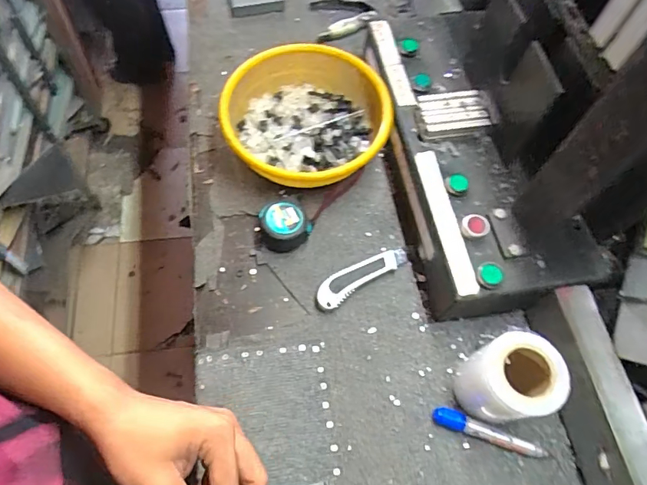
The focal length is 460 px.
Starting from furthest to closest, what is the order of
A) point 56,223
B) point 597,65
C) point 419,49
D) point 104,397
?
1. point 56,223
2. point 419,49
3. point 597,65
4. point 104,397

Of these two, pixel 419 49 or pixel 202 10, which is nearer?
pixel 419 49

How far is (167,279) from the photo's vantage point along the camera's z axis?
4.992 ft

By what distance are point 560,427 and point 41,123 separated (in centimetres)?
130.6

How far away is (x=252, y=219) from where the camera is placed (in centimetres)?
62.4

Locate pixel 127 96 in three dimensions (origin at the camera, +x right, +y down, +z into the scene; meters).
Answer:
(-0.847, -0.633, 1.917)

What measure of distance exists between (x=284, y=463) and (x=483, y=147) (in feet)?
1.464

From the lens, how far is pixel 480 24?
63.2 centimetres

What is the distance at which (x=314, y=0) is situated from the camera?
78.5cm

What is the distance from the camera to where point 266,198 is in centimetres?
63.3

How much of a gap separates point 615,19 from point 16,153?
118.4cm

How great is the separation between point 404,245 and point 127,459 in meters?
0.420

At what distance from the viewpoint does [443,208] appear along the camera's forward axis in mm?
566

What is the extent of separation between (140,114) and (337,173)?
166.3 cm

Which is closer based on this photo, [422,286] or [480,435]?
[480,435]

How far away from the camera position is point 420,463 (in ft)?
1.678

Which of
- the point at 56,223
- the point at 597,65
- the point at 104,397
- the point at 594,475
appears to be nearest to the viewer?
the point at 104,397

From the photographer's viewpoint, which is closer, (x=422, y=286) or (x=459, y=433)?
(x=459, y=433)

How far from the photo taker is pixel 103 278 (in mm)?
1519

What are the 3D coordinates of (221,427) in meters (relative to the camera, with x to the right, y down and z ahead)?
(-0.075, 0.136, 0.331)

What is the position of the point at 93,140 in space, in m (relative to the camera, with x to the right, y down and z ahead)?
(-0.868, -0.383, 1.659)

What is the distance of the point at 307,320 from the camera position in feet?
1.871

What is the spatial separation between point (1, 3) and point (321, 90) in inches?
36.99
